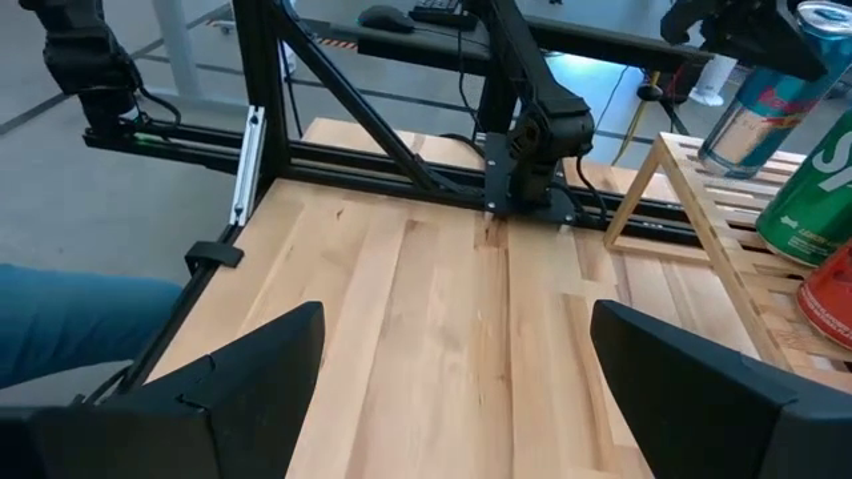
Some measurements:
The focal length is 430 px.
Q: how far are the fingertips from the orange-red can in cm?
30.5 cm from the fingertips.
